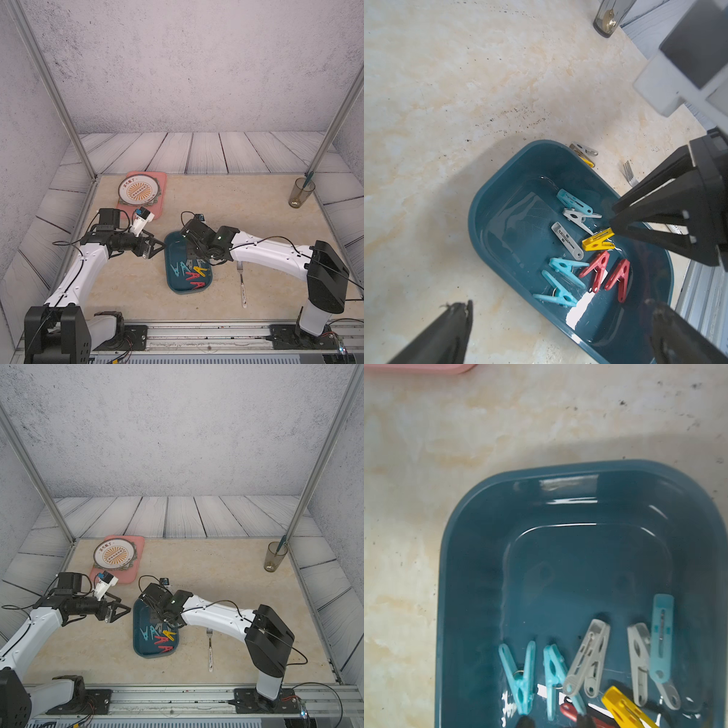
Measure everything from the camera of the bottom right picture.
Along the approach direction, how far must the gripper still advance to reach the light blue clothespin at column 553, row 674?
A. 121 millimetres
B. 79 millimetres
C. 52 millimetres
B
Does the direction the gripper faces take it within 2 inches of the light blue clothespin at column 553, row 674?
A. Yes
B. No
B
